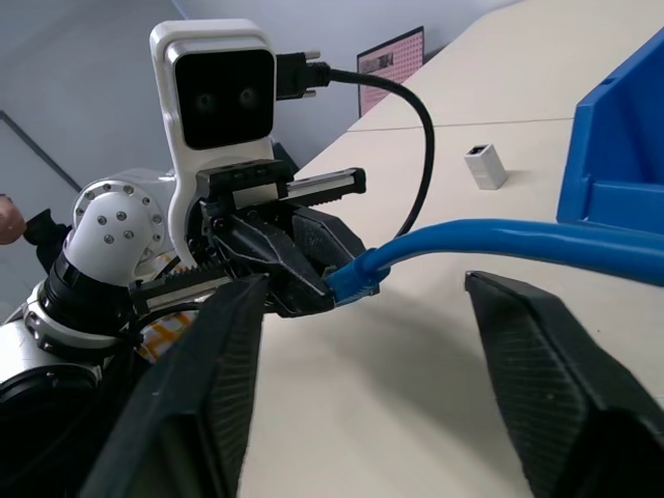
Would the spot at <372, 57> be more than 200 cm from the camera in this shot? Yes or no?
no

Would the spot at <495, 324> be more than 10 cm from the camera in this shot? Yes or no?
no

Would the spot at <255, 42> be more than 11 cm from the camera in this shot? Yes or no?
yes

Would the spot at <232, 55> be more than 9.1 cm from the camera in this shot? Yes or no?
yes

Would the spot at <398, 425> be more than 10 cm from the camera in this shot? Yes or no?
yes

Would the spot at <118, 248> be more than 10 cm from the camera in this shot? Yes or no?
yes

